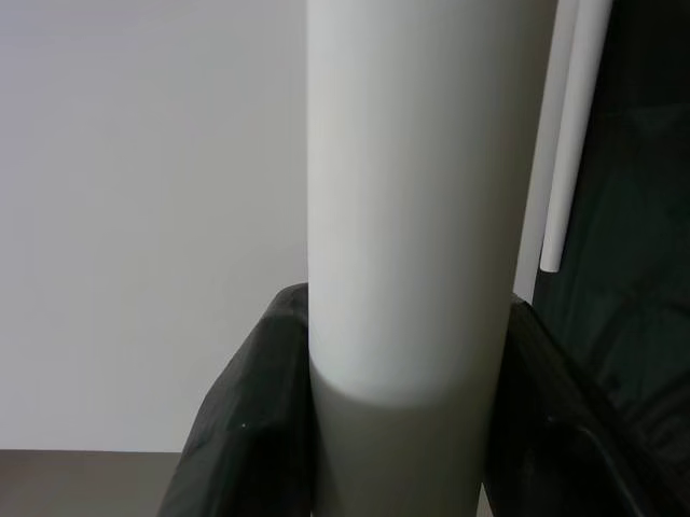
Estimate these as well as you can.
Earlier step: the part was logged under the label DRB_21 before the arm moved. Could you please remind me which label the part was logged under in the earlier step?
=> DRB_21
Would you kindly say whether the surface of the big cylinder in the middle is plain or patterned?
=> The surface of the big cylinder is plain.
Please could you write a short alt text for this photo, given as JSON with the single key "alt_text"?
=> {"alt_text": "A large white cylinder between dark gripper fingers, with a flat white panel on the left and a thinner white rod against dark material on the right."}
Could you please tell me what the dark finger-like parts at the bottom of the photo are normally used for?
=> They are normally used for gripping and holding objects.
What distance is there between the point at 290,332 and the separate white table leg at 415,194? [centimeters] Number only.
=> 3.0
